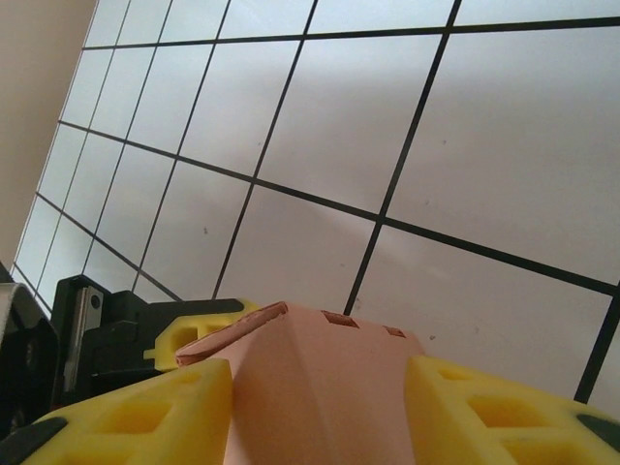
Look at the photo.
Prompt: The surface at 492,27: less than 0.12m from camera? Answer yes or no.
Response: No.

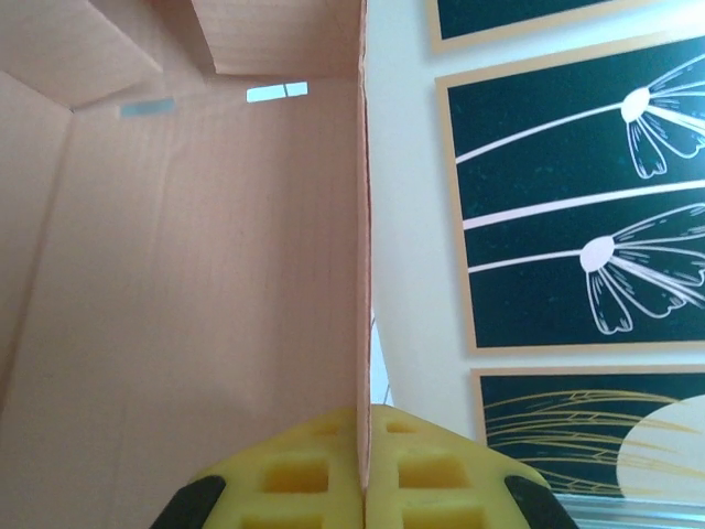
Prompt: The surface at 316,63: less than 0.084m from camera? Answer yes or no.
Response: No.

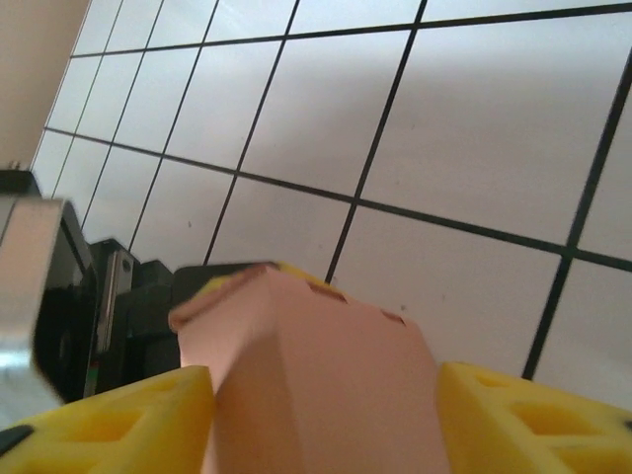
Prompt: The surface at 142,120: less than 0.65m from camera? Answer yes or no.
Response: Yes.

